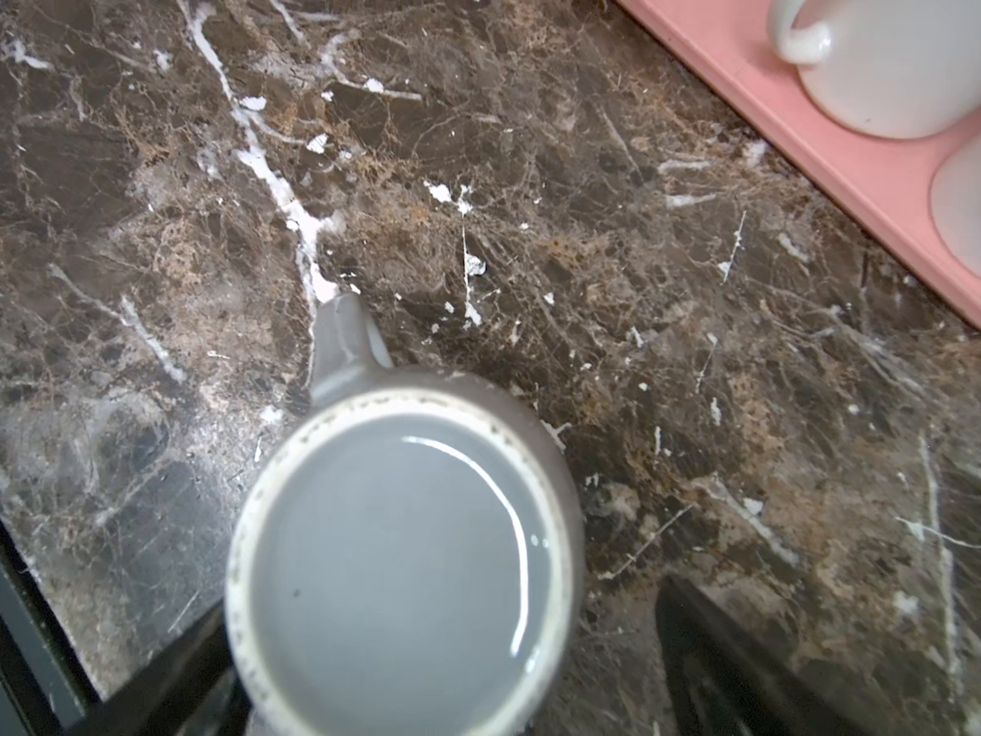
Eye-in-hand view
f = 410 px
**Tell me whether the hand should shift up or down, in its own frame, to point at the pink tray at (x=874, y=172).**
Up

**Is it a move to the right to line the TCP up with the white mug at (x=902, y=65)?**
Yes

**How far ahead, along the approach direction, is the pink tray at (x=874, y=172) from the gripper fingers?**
Around 0.139 m

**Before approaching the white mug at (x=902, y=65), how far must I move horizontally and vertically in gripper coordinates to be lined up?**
0.173 m right; 0.113 m up

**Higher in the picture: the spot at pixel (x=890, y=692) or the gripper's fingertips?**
The gripper's fingertips

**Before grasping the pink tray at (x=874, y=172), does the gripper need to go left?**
No

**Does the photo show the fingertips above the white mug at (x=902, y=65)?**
No

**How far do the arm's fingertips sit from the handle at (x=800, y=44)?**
Around 0.238 m

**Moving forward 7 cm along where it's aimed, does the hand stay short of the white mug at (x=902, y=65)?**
Yes

